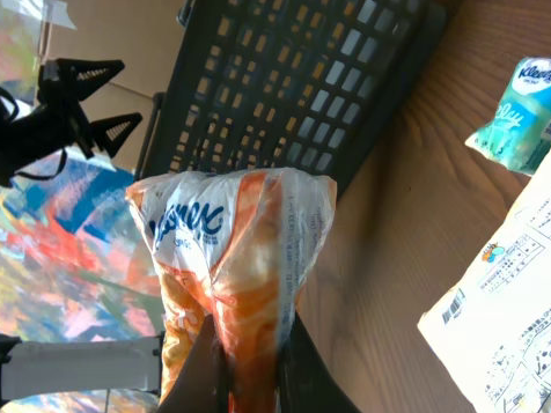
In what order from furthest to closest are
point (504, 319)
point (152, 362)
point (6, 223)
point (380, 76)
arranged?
point (6, 223)
point (152, 362)
point (380, 76)
point (504, 319)

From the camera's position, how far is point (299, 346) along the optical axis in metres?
0.072

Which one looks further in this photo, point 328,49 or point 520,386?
point 328,49

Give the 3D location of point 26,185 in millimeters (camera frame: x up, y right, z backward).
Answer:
(56, -671, -947)

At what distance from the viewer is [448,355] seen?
0.254 metres

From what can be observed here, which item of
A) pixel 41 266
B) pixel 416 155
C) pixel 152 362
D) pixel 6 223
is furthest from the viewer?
pixel 41 266

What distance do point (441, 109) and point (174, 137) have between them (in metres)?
0.298

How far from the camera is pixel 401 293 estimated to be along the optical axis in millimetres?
367

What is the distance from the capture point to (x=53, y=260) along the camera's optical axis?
3.572ft

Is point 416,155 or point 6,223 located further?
point 6,223

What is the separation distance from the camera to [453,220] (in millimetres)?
337

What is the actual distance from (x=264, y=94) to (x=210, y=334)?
1.301 feet

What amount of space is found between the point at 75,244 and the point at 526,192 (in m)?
1.112

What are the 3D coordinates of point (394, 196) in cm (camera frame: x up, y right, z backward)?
(1.2, 13.0, -43.0)

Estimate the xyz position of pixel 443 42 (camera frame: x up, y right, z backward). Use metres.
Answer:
(0.185, 0.188, -0.438)

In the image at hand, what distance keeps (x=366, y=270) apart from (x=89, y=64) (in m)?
0.417

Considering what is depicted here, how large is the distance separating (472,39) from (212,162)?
312 mm

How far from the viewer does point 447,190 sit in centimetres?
35.6

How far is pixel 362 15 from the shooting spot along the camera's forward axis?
411mm

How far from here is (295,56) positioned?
42.2 cm

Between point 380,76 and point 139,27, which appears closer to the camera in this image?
point 380,76

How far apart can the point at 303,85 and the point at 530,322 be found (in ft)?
1.076

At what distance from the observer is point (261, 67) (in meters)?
0.423
